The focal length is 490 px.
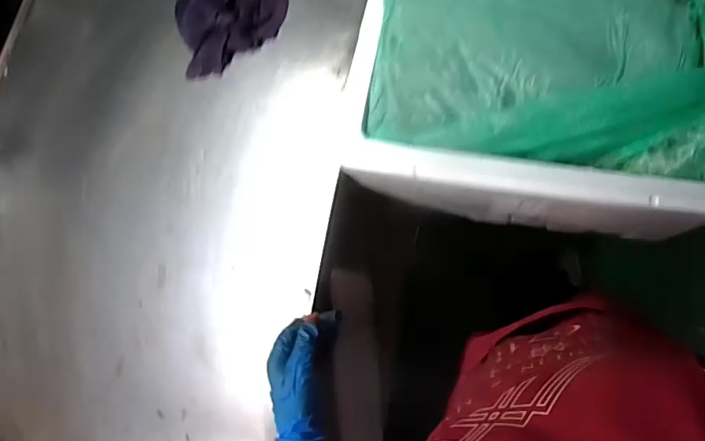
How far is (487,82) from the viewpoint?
1.546ft

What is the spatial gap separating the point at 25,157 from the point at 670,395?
1088 millimetres

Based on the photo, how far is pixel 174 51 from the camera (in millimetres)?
735

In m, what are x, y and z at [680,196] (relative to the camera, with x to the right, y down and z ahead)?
(0.330, -0.017, 0.409)

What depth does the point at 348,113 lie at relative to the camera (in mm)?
618

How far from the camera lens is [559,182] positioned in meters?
0.461

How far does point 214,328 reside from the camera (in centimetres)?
63.1

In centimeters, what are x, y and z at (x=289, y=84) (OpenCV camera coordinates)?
(-9.2, -18.8, 65.7)

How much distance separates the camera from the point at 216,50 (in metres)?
0.693

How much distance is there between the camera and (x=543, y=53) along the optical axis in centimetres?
45.3

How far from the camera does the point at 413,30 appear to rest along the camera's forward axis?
0.499m

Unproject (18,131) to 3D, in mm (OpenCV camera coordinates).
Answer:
(-738, -163, 856)

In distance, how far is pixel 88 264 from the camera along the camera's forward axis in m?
0.757

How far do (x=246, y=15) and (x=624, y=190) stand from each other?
578 mm
